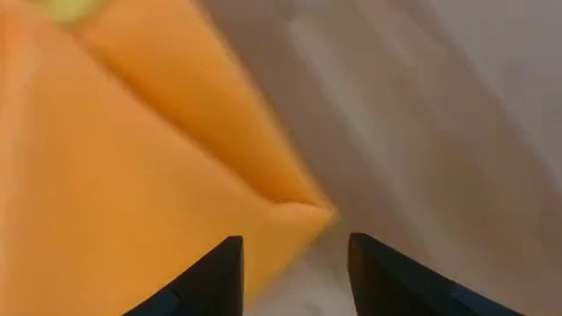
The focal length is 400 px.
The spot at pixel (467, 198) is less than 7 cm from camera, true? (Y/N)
N
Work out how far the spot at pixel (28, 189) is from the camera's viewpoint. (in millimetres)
165 mm
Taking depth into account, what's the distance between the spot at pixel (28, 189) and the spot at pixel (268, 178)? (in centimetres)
10.7 cm
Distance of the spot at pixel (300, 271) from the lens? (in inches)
6.1 in
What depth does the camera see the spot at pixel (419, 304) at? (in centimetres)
6.7 cm
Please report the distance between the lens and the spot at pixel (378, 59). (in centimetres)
15.1 cm
